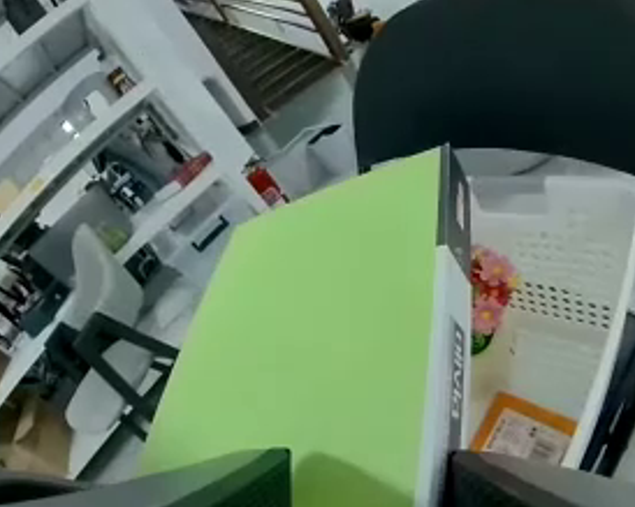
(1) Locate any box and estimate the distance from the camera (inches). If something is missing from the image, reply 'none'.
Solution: [323, 373], 4.5 inches
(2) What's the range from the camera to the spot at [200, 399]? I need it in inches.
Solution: 5.6
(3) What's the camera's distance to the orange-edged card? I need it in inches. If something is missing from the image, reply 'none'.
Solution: 10.0
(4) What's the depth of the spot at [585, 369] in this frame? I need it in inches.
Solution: 12.1
